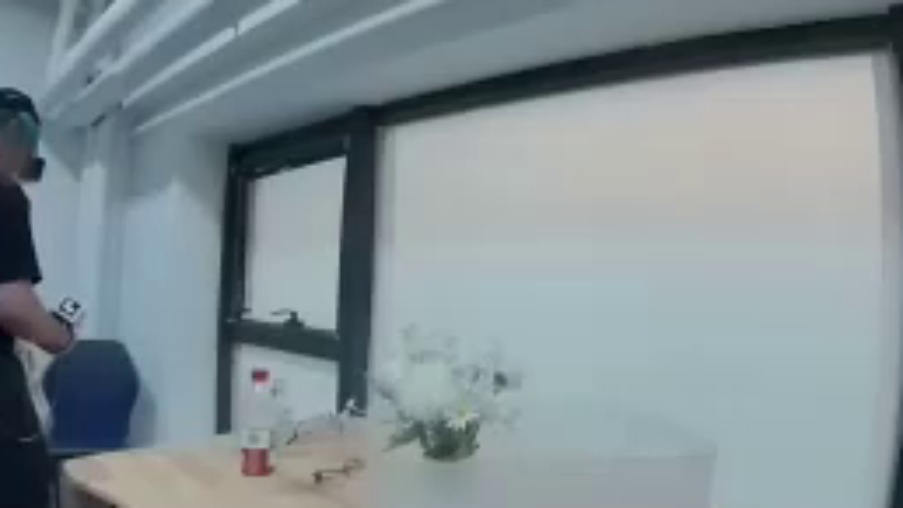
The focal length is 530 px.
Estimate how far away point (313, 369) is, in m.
1.996
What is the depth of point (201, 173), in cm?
225.4
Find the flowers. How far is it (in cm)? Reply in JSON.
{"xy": [446, 390], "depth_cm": 49.6}
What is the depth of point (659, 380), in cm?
124.3
